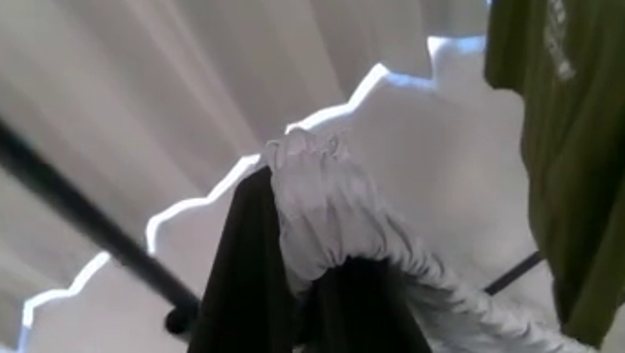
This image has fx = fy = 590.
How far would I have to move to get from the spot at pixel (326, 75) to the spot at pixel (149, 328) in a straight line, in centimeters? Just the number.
71.2

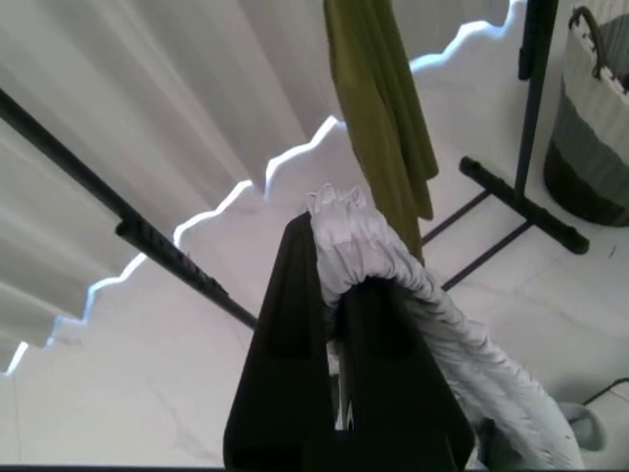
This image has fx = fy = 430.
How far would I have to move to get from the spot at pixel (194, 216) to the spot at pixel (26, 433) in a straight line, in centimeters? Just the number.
88.5

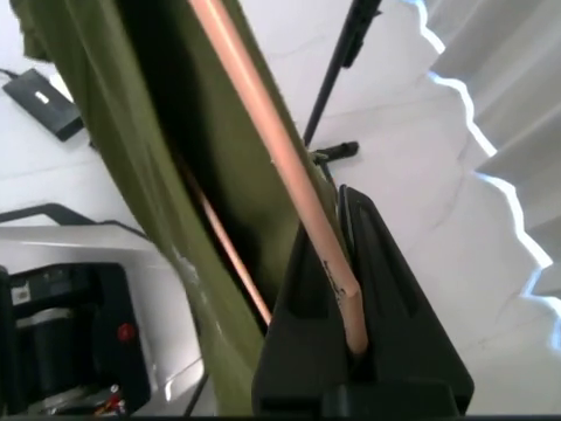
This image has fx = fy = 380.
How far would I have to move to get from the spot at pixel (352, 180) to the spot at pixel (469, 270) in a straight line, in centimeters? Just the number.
45.4

